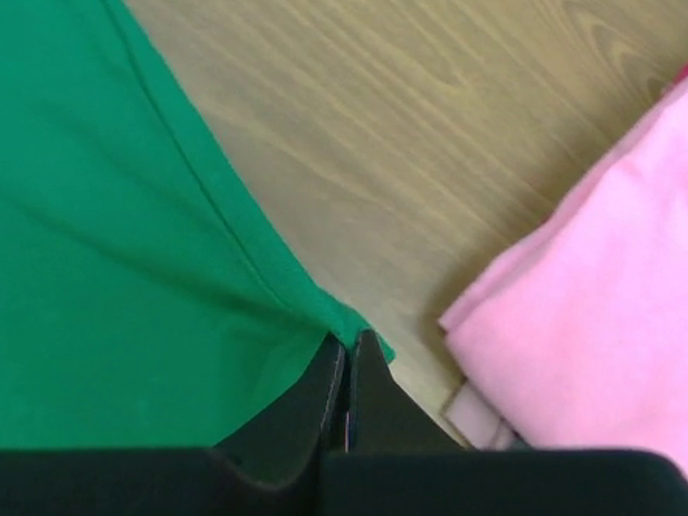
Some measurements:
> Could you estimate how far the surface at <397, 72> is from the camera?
Around 11 in.
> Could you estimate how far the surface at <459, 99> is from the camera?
Around 12 in.
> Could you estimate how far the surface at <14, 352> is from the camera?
Around 9 in.
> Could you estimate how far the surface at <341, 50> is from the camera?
Around 11 in.
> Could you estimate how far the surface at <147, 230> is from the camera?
Around 10 in.
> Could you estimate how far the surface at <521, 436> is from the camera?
Around 10 in.
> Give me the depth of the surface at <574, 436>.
Around 9 in.
